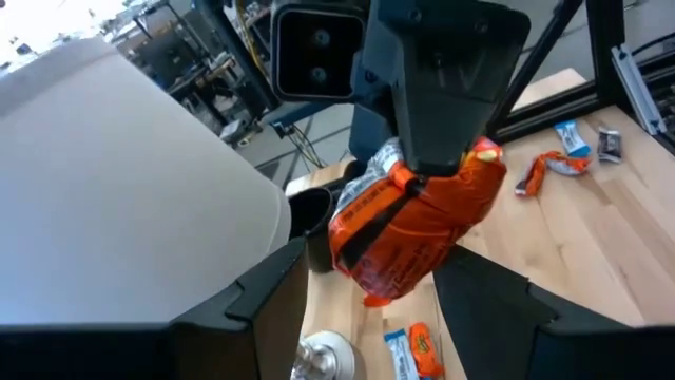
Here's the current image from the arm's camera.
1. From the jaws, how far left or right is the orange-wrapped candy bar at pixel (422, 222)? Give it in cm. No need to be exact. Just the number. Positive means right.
1
